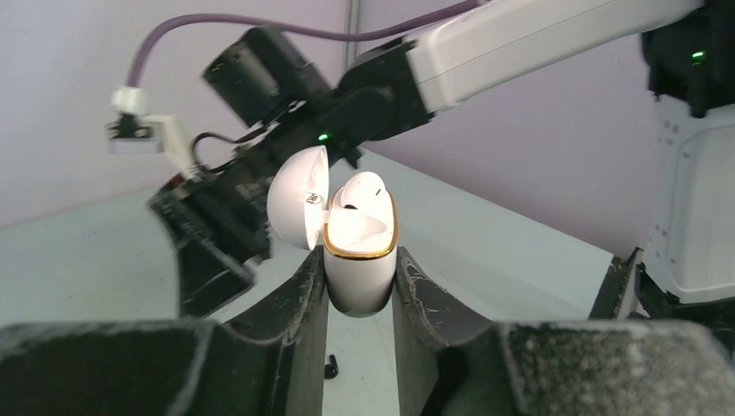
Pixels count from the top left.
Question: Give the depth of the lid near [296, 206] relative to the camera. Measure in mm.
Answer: 103 mm

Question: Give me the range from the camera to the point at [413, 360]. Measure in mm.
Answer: 79 mm

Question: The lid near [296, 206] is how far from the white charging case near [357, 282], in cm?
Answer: 2.8 cm

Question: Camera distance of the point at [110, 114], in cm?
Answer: 58.8 cm

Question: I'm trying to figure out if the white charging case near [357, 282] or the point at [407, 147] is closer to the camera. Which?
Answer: The white charging case near [357, 282]

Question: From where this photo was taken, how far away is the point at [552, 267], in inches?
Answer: 24.0 in

